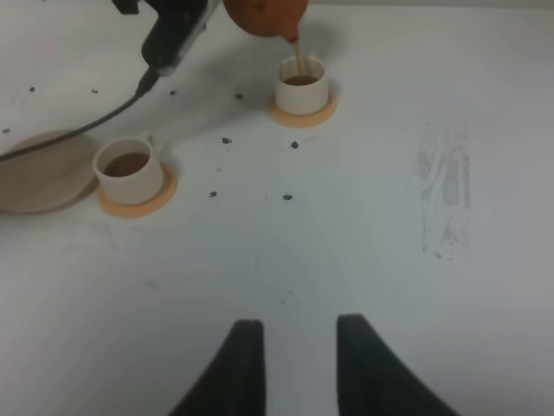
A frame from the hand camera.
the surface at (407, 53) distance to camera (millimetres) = 521
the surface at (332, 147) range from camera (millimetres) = 418
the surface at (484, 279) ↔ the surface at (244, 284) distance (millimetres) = 145
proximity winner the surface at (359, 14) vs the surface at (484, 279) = surface at (484, 279)
